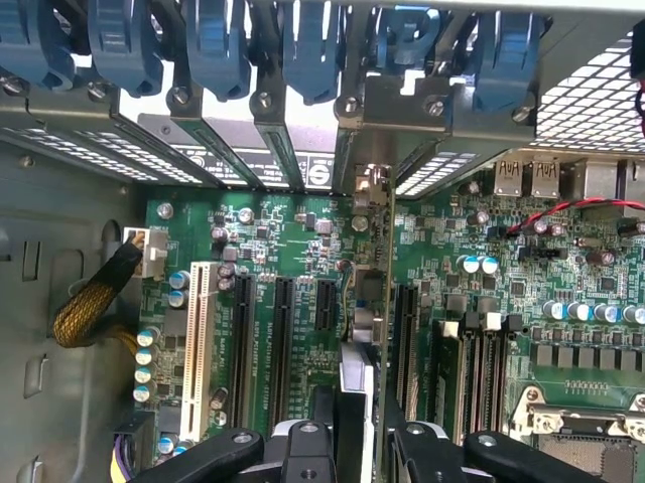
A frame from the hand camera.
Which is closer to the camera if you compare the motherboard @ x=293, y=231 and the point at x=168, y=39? point at x=168, y=39
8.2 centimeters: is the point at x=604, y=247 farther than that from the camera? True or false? true
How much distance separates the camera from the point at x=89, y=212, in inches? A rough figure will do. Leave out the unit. 7
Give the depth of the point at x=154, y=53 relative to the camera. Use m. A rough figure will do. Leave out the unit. 0.09
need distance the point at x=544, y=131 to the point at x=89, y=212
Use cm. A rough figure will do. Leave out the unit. 19
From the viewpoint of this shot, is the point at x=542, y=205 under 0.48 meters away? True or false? true
